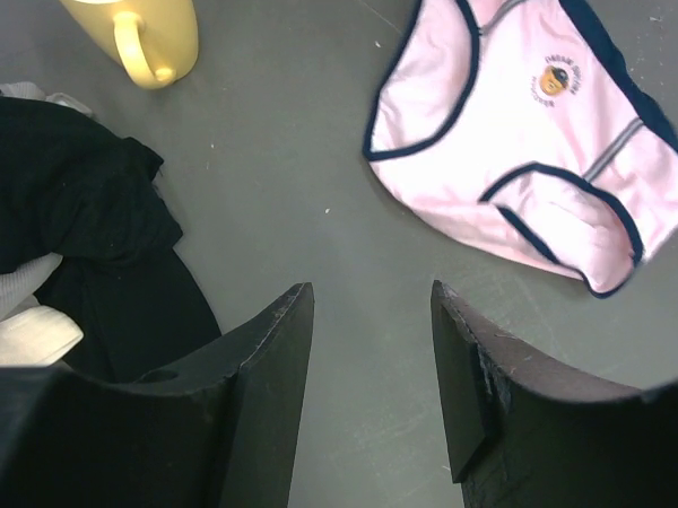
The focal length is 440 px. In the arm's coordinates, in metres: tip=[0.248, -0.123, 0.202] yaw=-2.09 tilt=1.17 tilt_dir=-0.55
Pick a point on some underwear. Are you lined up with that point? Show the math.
Underwear: pixel (513, 130)
Going straight down, the gripper lands at: (352, 336)
Error right in the image ≈ 0.135 m
Error up in the image ≈ 0.174 m
Image right, in the arm's axes = (cos(yaw), sin(yaw)) = (cos(-2.09), sin(-2.09)) = (-0.496, -0.868)
Image up, in the arm's axes = (-sin(yaw), cos(yaw)) = (0.868, -0.496)
Move = error right · image right + error up · image up = 0.135 · (-0.496, -0.868) + 0.174 · (0.868, -0.496) = (0.084, -0.203) m
Goal = tip + move = (0.248, -0.123) + (0.084, -0.203) = (0.332, -0.326) m
Length of the move = √(0.084² + (-0.203)²) = 0.220 m
Lined up (within 0.02 m)? 0.220 ≥ 0.02, so no
